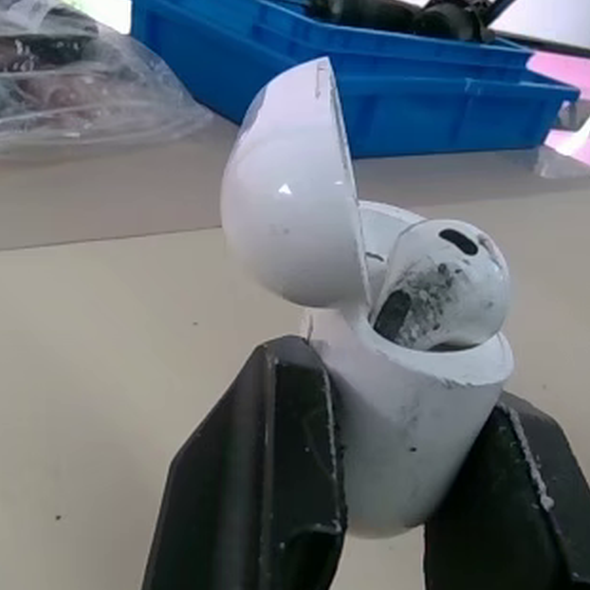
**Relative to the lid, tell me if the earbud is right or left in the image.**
Right.

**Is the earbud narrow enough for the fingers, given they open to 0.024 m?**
Yes.

